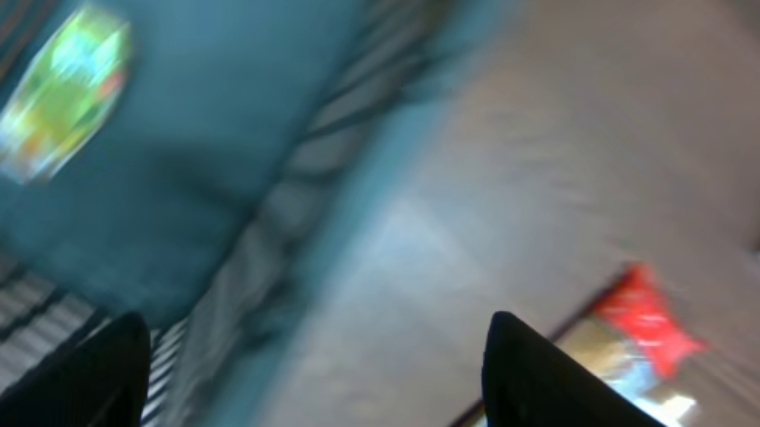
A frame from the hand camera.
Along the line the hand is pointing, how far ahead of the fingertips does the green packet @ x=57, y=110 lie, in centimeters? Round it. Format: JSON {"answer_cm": 33}
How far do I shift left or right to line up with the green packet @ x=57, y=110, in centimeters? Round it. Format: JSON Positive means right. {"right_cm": -22}
